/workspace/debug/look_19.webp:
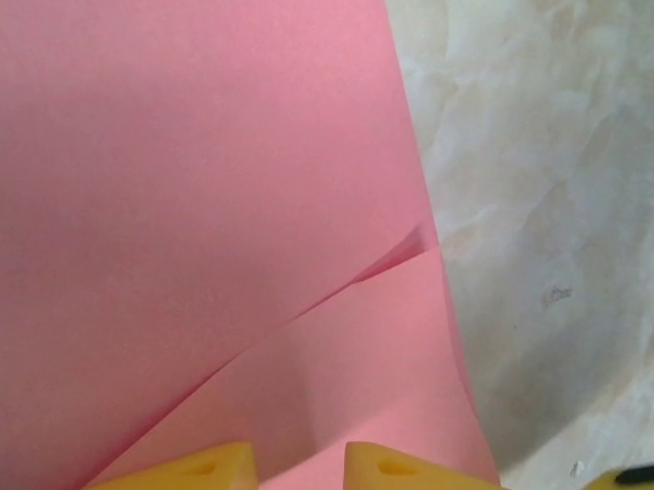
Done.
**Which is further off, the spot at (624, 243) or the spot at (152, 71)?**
That would be the spot at (624, 243).

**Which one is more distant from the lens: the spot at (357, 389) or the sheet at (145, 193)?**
The spot at (357, 389) is deeper.

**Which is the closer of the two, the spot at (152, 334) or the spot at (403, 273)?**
Should be the spot at (152, 334).

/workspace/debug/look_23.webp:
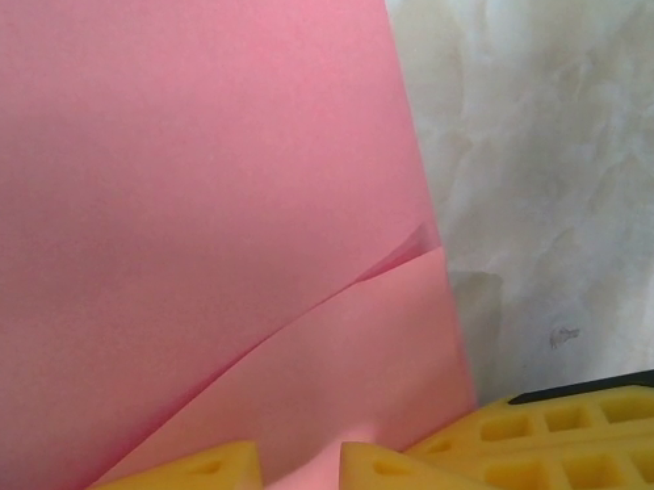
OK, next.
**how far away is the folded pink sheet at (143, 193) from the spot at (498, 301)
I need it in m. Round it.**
0.09 meters or so.

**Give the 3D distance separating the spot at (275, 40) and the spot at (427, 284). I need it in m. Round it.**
roughly 0.06 meters

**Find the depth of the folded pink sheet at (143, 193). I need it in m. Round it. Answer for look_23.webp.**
The folded pink sheet at (143, 193) sits about 0.07 meters away.

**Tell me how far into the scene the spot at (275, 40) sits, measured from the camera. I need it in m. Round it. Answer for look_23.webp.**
Around 0.08 meters.

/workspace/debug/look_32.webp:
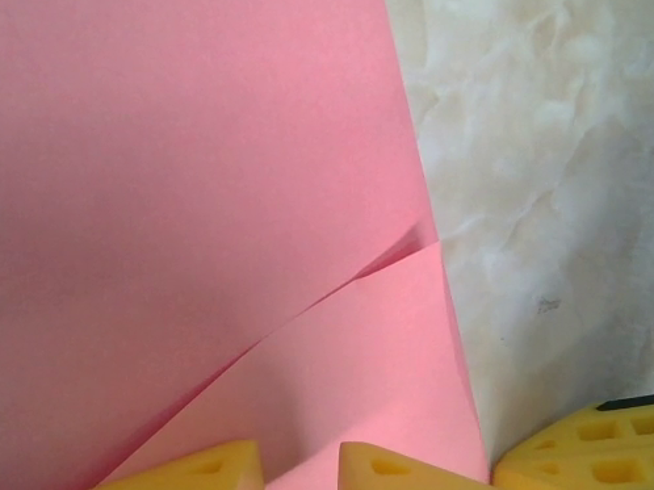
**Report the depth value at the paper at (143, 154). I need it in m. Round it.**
It's 0.07 meters away.

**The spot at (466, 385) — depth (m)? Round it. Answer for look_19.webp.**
Its depth is about 0.13 meters.

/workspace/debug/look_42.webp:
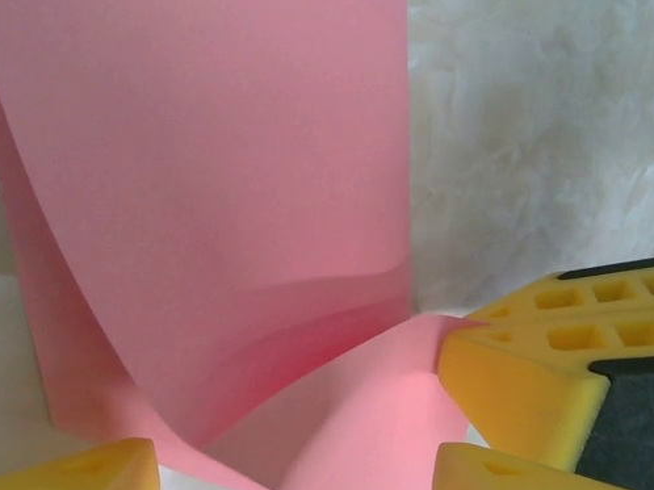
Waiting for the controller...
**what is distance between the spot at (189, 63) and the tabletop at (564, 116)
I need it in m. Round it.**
Around 0.15 meters.

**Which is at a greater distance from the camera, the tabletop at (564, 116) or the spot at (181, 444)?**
The tabletop at (564, 116) is more distant.

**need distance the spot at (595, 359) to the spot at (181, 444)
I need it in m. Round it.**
Around 0.08 meters, point to point.

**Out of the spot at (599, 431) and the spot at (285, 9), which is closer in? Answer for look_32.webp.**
Going with the spot at (285, 9).

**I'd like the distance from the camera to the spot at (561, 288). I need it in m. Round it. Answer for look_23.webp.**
It's roughly 0.14 meters from the lens.

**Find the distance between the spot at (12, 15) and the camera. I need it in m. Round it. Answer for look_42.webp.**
0.08 meters, roughly.

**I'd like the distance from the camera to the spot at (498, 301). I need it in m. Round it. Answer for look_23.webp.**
It's 0.13 meters away.

